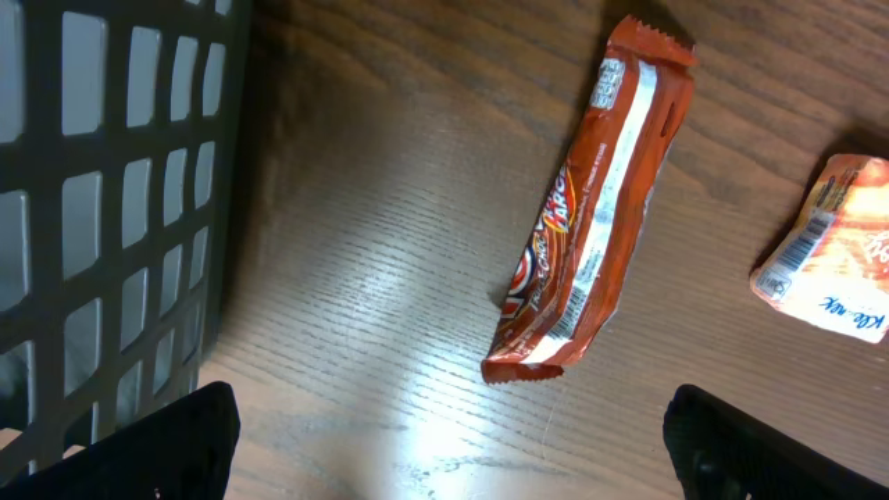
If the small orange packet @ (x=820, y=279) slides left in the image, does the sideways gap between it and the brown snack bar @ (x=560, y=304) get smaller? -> yes
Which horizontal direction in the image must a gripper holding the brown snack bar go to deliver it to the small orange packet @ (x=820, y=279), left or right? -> right
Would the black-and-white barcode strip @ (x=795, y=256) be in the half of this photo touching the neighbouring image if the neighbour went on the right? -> yes
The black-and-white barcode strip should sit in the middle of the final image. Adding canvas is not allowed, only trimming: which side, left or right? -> left
